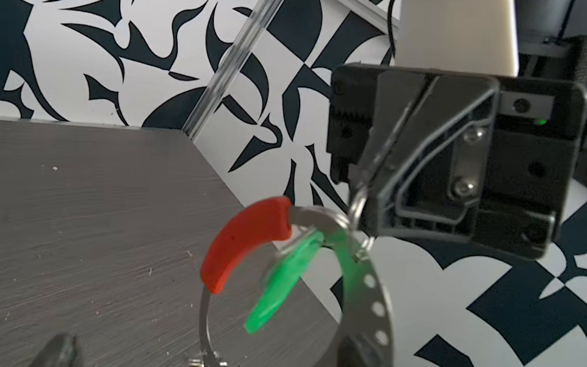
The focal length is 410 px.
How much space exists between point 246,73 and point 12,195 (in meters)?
0.593

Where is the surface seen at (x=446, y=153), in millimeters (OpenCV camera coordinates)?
(60, -13, 186)

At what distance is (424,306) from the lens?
2.676 feet

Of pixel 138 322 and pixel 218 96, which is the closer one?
pixel 138 322

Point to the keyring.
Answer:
[379, 313]

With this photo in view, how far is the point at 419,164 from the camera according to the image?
0.521ft

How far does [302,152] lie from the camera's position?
0.901m

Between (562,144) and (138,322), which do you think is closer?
(562,144)

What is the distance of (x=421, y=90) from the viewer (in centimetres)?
18.2

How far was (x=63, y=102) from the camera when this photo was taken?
0.676 metres

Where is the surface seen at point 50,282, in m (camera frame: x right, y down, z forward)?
(-0.285, 0.110, 0.449)

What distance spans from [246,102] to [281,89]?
3.80 inches

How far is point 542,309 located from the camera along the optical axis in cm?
74.3

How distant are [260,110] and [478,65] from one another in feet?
2.515

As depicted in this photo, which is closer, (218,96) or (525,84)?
(525,84)

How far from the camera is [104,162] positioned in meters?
0.677

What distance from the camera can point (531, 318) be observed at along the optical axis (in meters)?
0.750

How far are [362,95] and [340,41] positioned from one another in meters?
0.686
